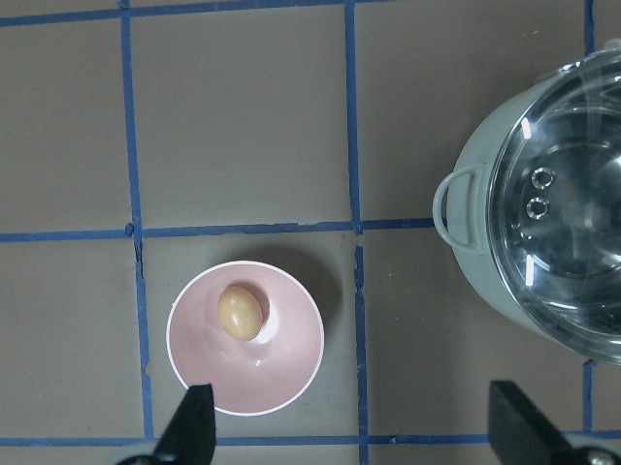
- Estimate the distance from the camera to point 470,20.
1) 46.4cm
2) 73.7cm
3) 29.2cm
4) 18.4cm
- 1
- Estimate the distance from the camera to point 153,46.
1) 26.3cm
2) 48.3cm
- 2
- Estimate the distance from the camera to point 556,282.
1) 288.6cm
2) 81.1cm
3) 153.0cm
4) 43.0cm
- 4
- Estimate the distance from the camera to point 596,166.
1) 87.8cm
2) 42.9cm
- 2
- Estimate the distance from the camera to point 492,40.
1) 46.4cm
2) 79.6cm
- 1
